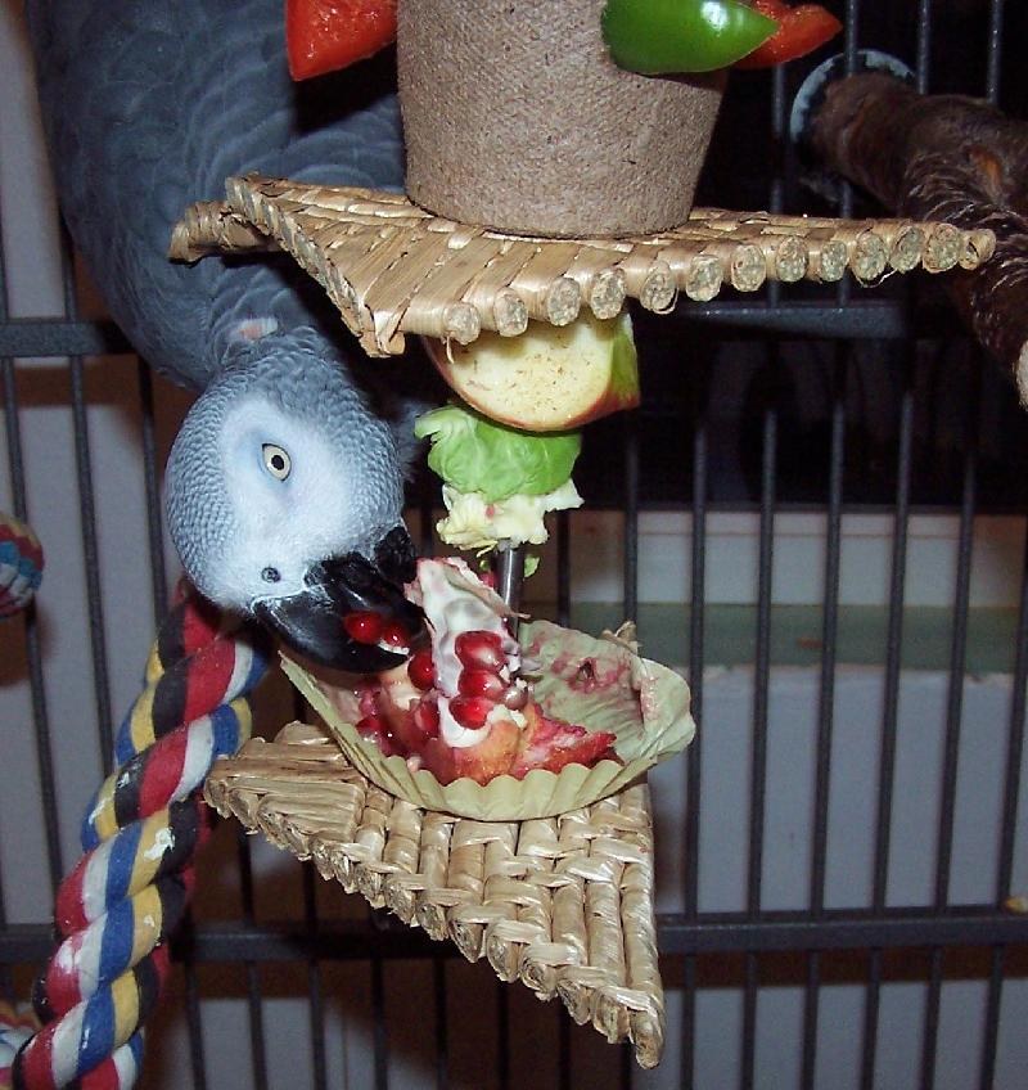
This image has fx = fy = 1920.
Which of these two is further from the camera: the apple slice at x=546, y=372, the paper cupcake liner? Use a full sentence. Between the apple slice at x=546, y=372 and the paper cupcake liner, the greater distance from the camera belongs to the paper cupcake liner.
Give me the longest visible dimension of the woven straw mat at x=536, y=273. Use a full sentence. A ruler laid along the woven straw mat at x=536, y=273 would read about 16.0cm.
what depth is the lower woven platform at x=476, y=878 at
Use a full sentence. Along the camera's viewing axis, the lower woven platform at x=476, y=878 is 42.2cm out.
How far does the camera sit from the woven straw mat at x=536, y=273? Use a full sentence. The woven straw mat at x=536, y=273 has a depth from the camera of 36.9cm.
